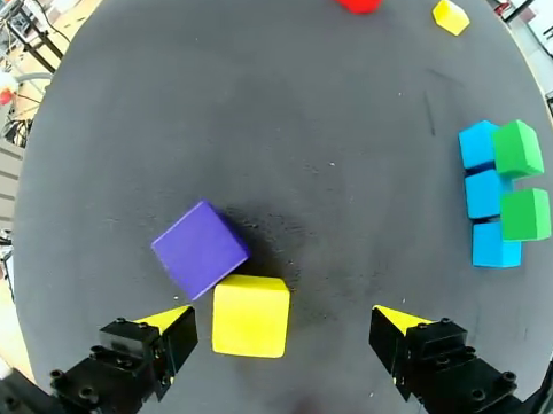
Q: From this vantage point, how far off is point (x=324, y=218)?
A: 121 millimeters
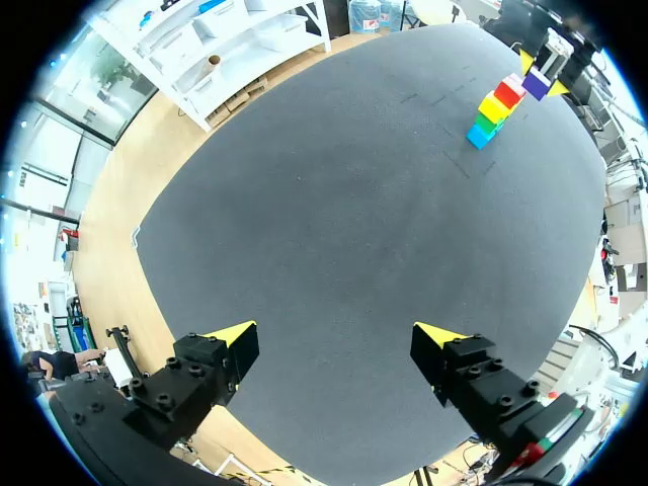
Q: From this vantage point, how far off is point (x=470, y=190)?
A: 237 millimeters
